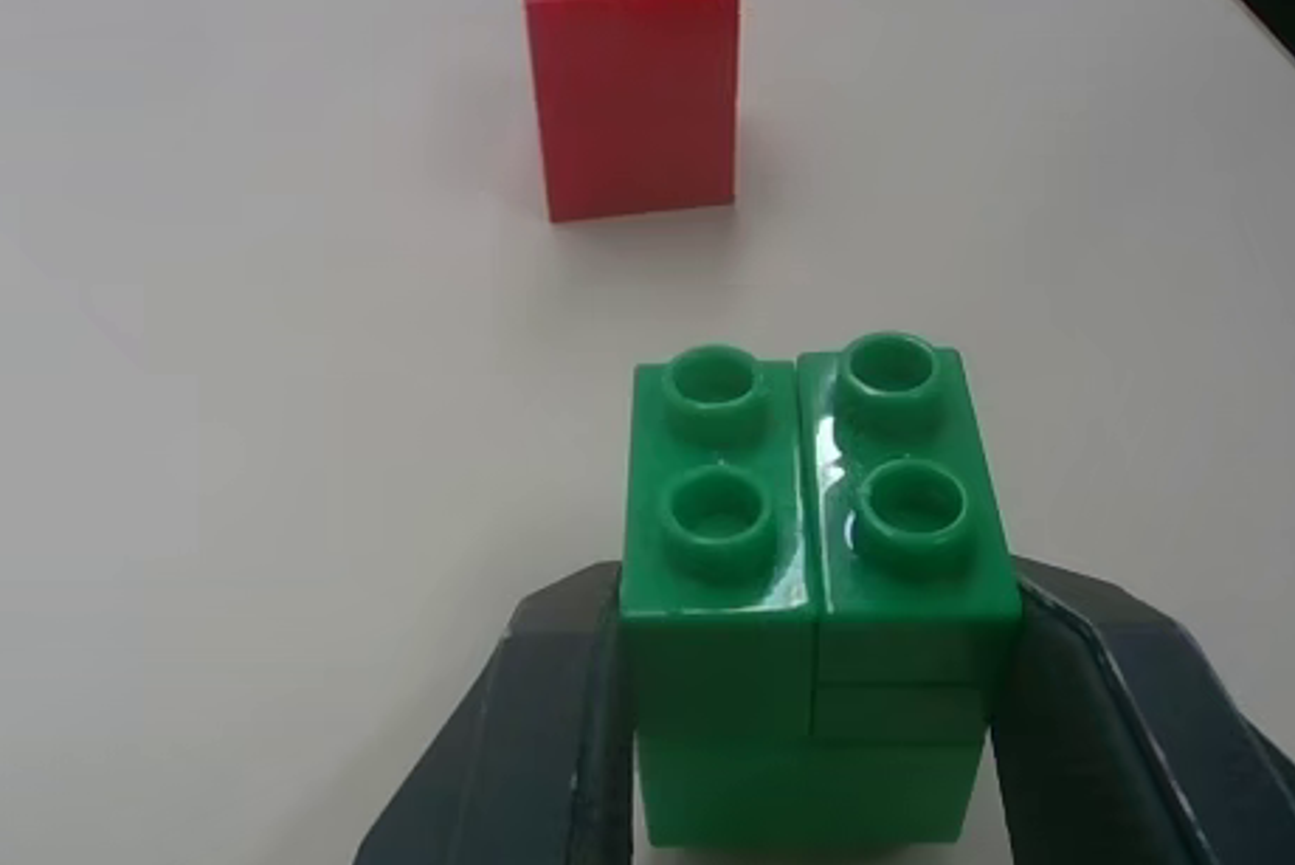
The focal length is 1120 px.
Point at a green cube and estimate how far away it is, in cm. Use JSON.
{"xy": [719, 593], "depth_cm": 8.6}
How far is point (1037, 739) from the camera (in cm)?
8.5
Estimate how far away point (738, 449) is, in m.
0.098
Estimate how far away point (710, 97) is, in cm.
17.6
